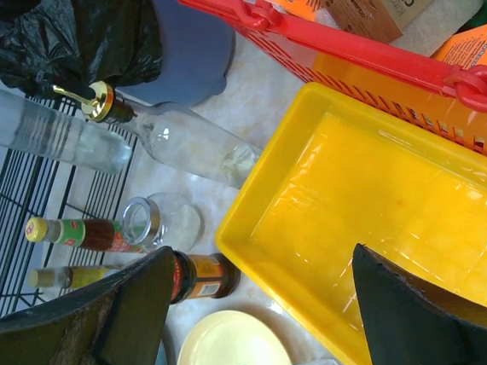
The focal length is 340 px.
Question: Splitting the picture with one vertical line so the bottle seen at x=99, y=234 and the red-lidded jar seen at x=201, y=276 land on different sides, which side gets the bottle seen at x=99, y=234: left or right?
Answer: left

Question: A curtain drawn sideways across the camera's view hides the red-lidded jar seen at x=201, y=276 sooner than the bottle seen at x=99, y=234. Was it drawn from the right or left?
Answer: right

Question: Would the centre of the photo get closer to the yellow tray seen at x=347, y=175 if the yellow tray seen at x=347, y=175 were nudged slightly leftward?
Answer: yes

